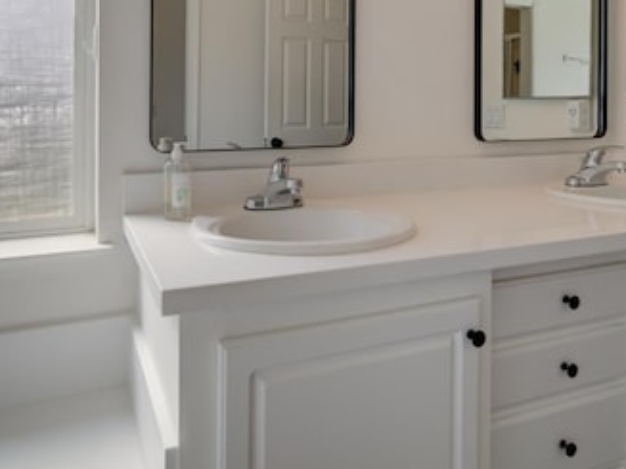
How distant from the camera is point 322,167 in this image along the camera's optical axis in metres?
1.55

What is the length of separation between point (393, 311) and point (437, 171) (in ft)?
2.83

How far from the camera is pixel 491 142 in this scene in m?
1.88

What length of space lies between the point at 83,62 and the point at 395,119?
3.13ft

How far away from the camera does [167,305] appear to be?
0.76 metres

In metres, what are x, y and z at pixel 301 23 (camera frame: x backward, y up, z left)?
(-1.44, 0.59, 0.04)

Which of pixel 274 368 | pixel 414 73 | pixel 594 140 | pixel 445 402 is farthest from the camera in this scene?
pixel 594 140

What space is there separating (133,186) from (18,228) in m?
0.36

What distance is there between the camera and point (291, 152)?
1506mm

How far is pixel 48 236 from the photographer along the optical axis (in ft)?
4.44

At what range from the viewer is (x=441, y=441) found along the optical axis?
1.10 m

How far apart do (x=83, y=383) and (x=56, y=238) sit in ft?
1.28

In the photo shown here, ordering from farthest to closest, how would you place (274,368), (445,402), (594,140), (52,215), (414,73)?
(594,140) > (414,73) > (52,215) > (445,402) > (274,368)

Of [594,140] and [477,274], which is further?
[594,140]

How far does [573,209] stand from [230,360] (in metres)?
1.06

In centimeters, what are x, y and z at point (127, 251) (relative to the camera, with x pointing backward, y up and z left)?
(-132, -5, 49)

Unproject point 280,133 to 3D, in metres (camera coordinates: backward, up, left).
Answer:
(-1.47, 0.29, 0.10)

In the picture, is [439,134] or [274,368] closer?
[274,368]

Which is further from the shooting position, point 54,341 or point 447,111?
point 447,111

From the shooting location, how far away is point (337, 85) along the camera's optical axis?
1539 millimetres

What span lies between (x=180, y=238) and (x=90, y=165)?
20.0 inches

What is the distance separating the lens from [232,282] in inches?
31.6

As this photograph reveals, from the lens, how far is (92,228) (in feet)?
4.67
